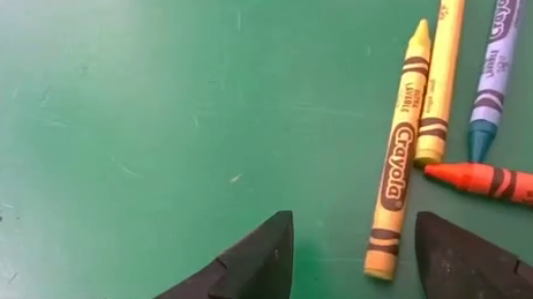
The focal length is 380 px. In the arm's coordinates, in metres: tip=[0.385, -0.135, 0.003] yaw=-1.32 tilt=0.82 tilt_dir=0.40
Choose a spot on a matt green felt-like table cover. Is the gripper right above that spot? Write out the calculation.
Matt green felt-like table cover: pixel (124, 103)
Spot straight below the gripper: (357, 231)
Gap right in the image ≈ -0.092 m
Gap up in the image ≈ 0.058 m
Image right, in the arm's axes = (cos(yaw), sin(yaw)) = (cos(-1.32), sin(-1.32)) = (0.248, -0.969)
Image up, in the arm's axes = (-sin(yaw), cos(yaw)) = (0.969, 0.248)
Move = gap right * image right + gap up * image up = -0.092 * (0.248, -0.969) + 0.058 * (0.969, 0.248) = (0.033, 0.104) m
Target = tip + move = (0.385, -0.135) + (0.033, 0.104) = (0.418, -0.031) m
Distance to move = sqrt(0.033^2 + 0.104^2) = 0.109 m
Lined up (within 0.02 m)? 0.109 >= 0.02, so no
